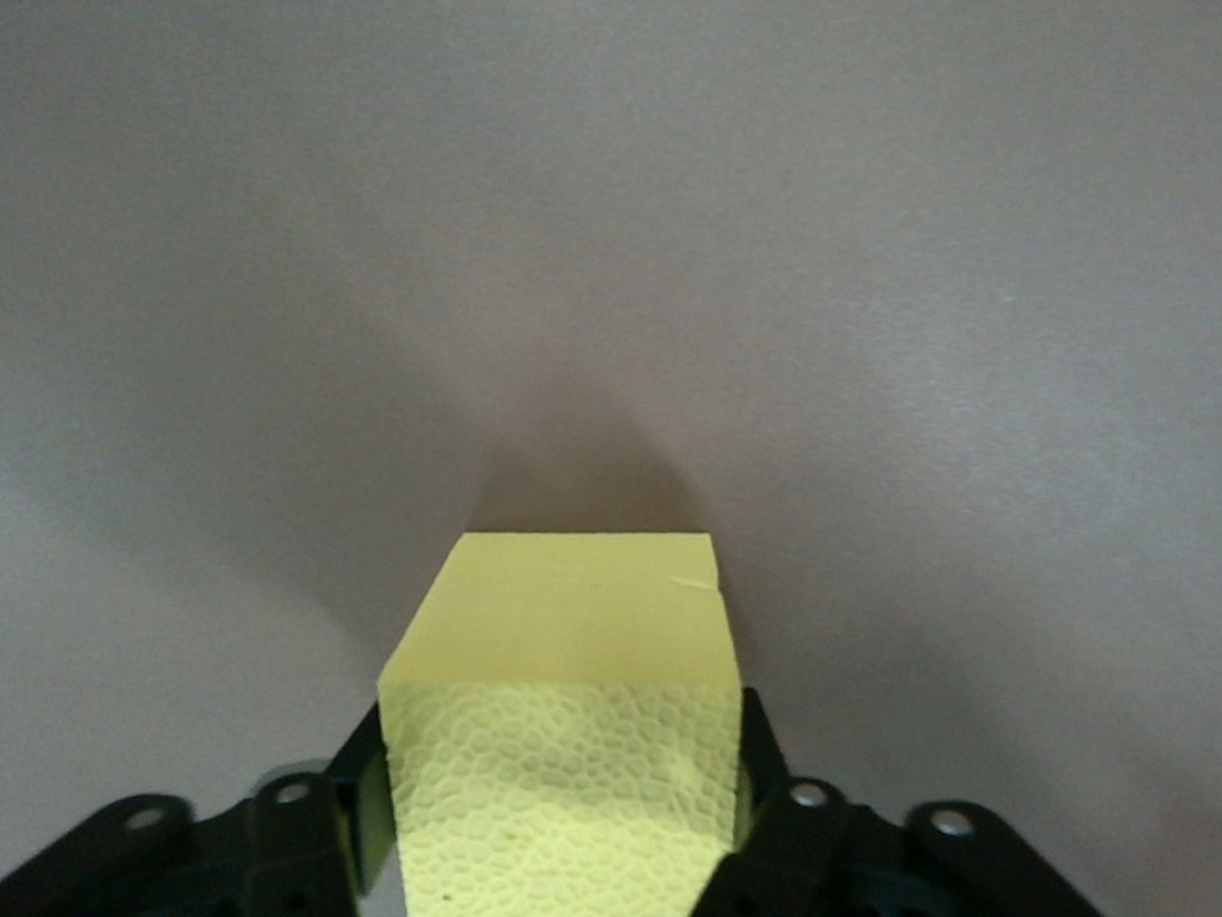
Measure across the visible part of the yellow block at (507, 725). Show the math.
Actual size ~ 6.1 cm
Endpoints: (382, 725), (737, 725)
Size in pixels = 737 - 382 = 355 px
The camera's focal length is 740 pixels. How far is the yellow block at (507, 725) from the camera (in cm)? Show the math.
Distance from the camera = focal length * actual size / size in pixels = 740 * 6.1 / 355 = 12.7 cm
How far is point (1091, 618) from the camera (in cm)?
18.1
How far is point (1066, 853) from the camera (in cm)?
20.3
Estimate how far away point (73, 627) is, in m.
0.193
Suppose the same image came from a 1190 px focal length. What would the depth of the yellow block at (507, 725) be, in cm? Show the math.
Distance from the camera = focal length * actual size / size in pixels = 1190 * 6.1 / 355 = 20.4 cm
